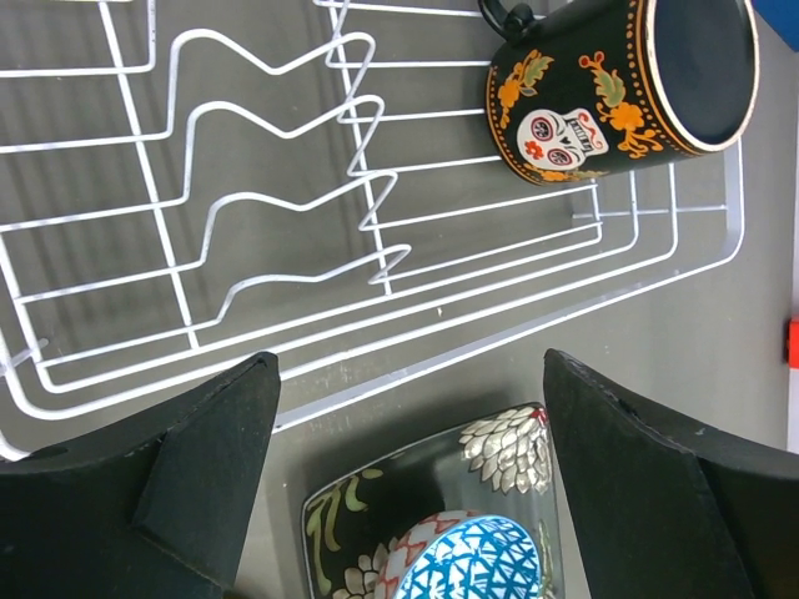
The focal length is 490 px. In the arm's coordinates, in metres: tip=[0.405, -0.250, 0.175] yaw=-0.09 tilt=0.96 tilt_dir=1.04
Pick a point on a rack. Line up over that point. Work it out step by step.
Rack: pixel (31, 361)
Going straight down, the gripper lands at: (275, 326)
Offset right in the picture ≈ -0.115 m
Offset up in the picture ≈ -0.010 m
Picture right, in the arm's axes = (cos(yaw), sin(yaw)) = (cos(-0.09), sin(-0.09)) = (0.996, -0.090)
Picture up, in the arm's axes = (-sin(yaw), cos(yaw)) = (0.090, 0.996)
Move = offset right × picture right + offset up × picture up = -0.115 × (0.996, -0.090) + (-0.010) × (0.090, 0.996) = (-0.115, 0.000) m
Goal = tip + move = (0.405, -0.250) + (-0.115, 0.000) = (0.290, -0.250) m
Distance to move = √((-0.115)² + 0.000²) = 0.115 m
Already lined up (within 0.02 m)? 0.115 ≥ 0.02, so no
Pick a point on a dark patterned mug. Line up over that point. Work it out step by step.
Dark patterned mug: pixel (603, 86)
Going straight down, the gripper lands at: (275, 326)
Offset right in the picture ≈ 0.136 m
Offset up in the picture ≈ 0.123 m
Picture right, in the arm's axes = (cos(yaw), sin(yaw)) = (cos(-0.09), sin(-0.09)) = (0.996, -0.090)
Picture up, in the arm's axes = (-sin(yaw), cos(yaw)) = (0.090, 0.996)
Move = offset right × picture right + offset up × picture up = 0.136 × (0.996, -0.090) + 0.123 × (0.090, 0.996) = (0.147, 0.110) m
Goal = tip + move = (0.405, -0.250) + (0.147, 0.110) = (0.552, -0.140) m
Distance to move = √(0.147² + 0.110²) = 0.184 m
Already lined up (within 0.02 m)? 0.184 ≥ 0.02, so no
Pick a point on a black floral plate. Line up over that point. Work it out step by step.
Black floral plate: pixel (490, 464)
Going straight down, the gripper lands at: (275, 326)
Offset right in the picture ≈ 0.156 m
Offset up in the picture ≈ -0.110 m
Picture right, in the arm's axes = (cos(yaw), sin(yaw)) = (cos(-0.09), sin(-0.09)) = (0.996, -0.090)
Picture up, in the arm's axes = (-sin(yaw), cos(yaw)) = (0.090, 0.996)
Move = offset right × picture right + offset up × picture up = 0.156 × (0.996, -0.090) + (-0.110) × (0.090, 0.996) = (0.145, -0.124) m
Goal = tip + move = (0.405, -0.250) + (0.145, -0.124) = (0.550, -0.374) m
Distance to move = √(0.145² + (-0.124)²) = 0.191 m
Already lined up (within 0.02 m)? 0.191 ≥ 0.02, so no
